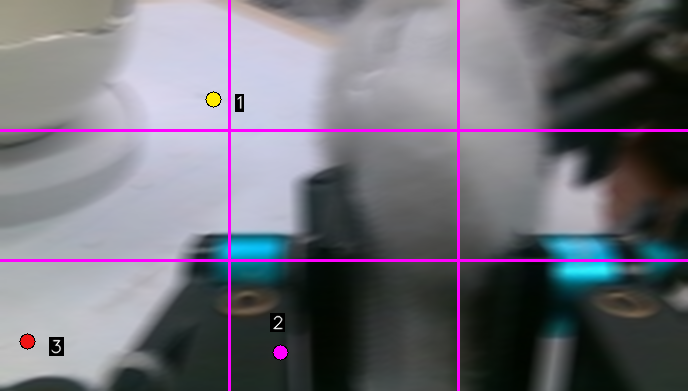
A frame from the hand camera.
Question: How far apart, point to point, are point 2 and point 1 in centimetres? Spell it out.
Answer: thirty-four centimetres

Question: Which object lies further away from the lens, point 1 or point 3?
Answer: point 1

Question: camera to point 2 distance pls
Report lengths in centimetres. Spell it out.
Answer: six centimetres

